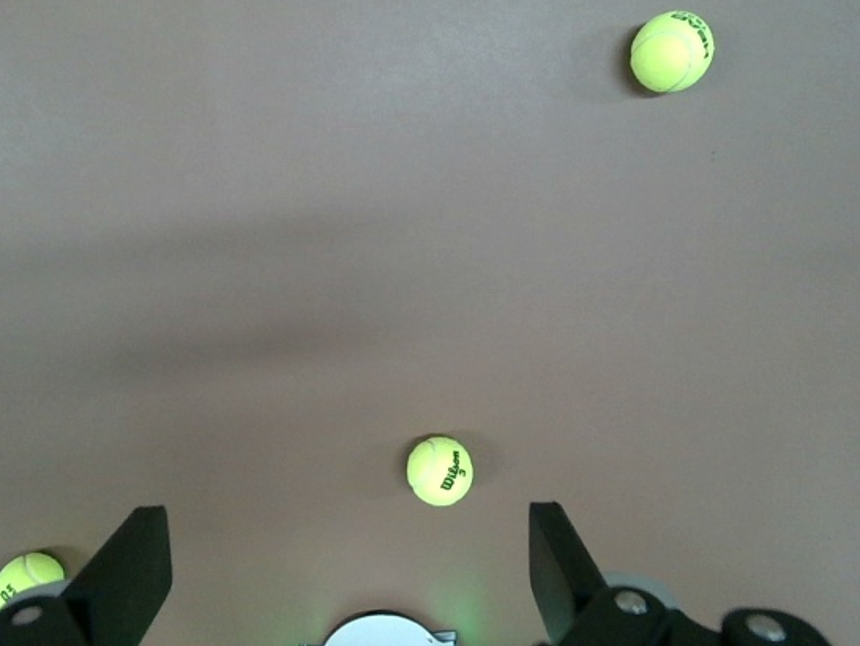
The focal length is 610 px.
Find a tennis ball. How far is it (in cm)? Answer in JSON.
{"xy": [673, 46], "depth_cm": 50.3}
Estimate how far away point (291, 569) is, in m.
0.69
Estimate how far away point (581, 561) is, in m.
0.12
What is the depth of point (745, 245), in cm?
60.8
